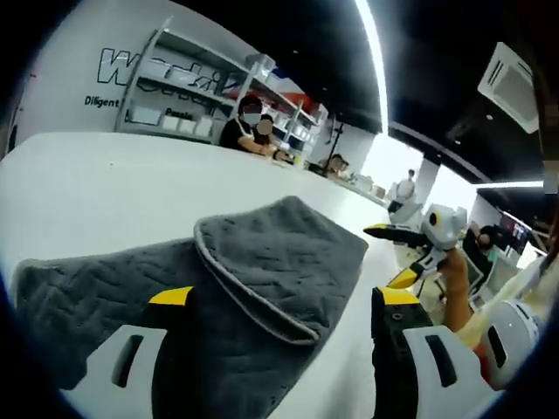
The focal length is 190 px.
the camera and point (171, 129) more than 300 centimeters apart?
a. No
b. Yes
a. No
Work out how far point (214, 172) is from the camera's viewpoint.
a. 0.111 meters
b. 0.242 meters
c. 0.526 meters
c. 0.526 meters
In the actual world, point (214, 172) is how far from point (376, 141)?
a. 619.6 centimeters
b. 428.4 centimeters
a. 619.6 centimeters
